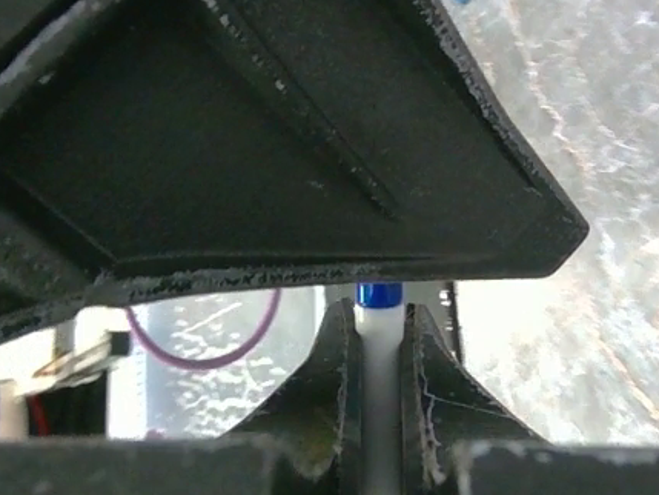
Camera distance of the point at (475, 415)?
about 83 millimetres
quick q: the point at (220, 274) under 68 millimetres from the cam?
no
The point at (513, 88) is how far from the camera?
about 336 millimetres
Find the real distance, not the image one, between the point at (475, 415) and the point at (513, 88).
about 284 millimetres
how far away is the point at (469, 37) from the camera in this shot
about 367 millimetres
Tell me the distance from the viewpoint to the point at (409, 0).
about 91 millimetres
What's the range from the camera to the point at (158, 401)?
about 686 millimetres
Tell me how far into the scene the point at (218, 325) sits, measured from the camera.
about 588 millimetres
